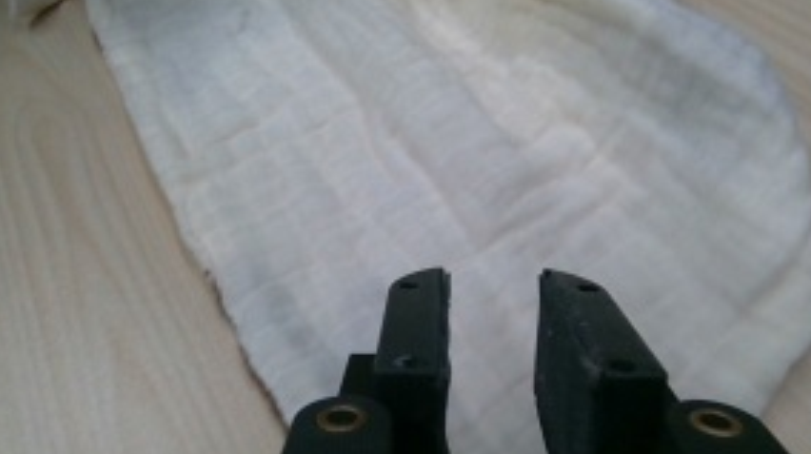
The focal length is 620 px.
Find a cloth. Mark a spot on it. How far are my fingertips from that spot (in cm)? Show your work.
Where the fingertips would meet: pixel (479, 310), depth ≈ 11.2 cm
Cloth: pixel (455, 101), depth ≈ 19.8 cm
Forward = object depth − fingertip depth = 19.8 − 11.2 = 8.6 cm
Right of the fingertips ≈ -0.1 cm
Down from the fingertips ≈ -6.1 cm
Distance = √(forward² + right² + down²) = √(8.6² + (-0.1)² + (-6.1)²) = 10.5 cm
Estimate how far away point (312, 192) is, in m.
0.18
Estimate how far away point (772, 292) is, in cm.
15.2
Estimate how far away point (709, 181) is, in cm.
17.2
